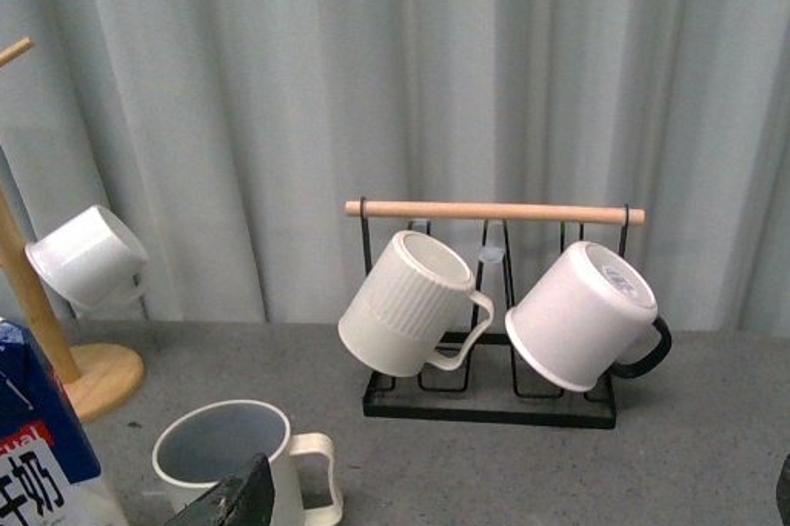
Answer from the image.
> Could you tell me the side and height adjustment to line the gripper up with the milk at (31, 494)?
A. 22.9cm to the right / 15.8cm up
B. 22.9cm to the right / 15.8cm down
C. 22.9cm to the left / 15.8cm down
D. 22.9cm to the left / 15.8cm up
C. 22.9cm to the left / 15.8cm down
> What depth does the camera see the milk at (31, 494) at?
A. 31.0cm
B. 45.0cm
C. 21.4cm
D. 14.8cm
A. 31.0cm
